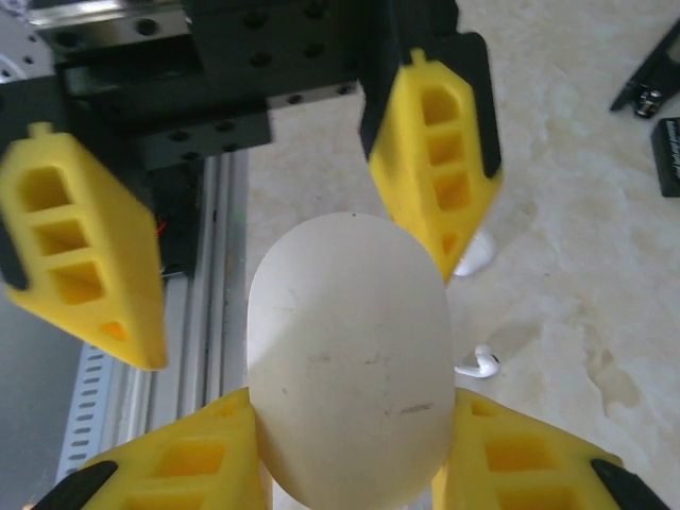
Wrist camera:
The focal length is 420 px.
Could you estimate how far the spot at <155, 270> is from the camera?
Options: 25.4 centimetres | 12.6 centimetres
12.6 centimetres
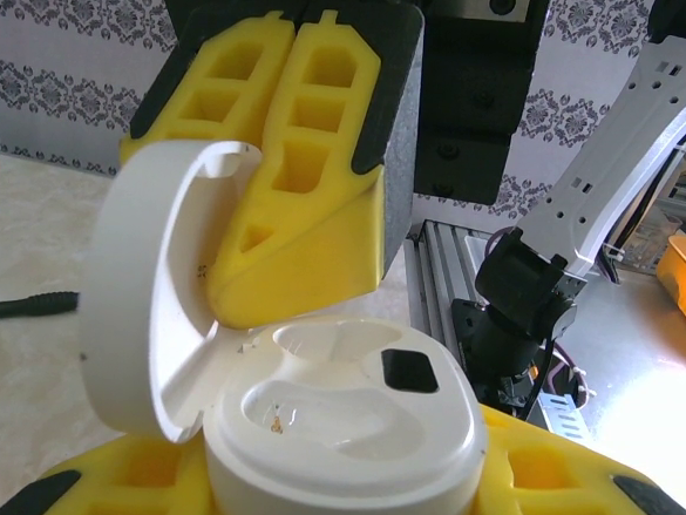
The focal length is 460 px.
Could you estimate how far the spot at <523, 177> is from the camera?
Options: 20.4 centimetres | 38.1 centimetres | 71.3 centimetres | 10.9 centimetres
71.3 centimetres
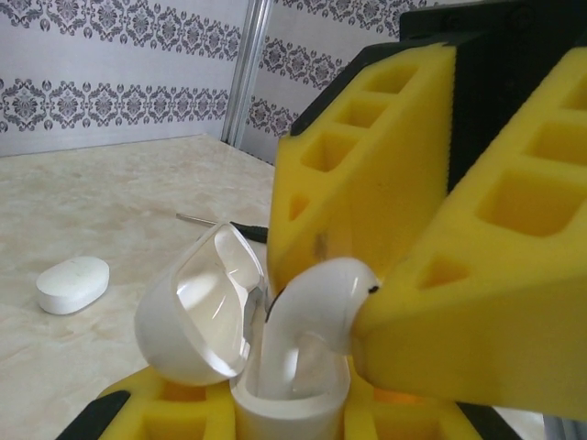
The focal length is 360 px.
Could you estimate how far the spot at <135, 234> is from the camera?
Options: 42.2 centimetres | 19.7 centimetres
42.2 centimetres
